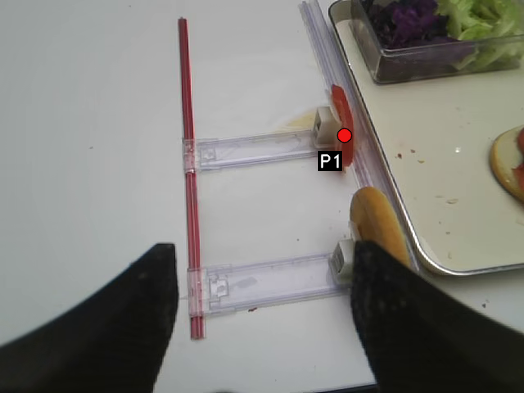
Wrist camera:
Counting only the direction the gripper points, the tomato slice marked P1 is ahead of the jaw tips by 24.0 centimeters.
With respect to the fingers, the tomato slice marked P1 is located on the right.
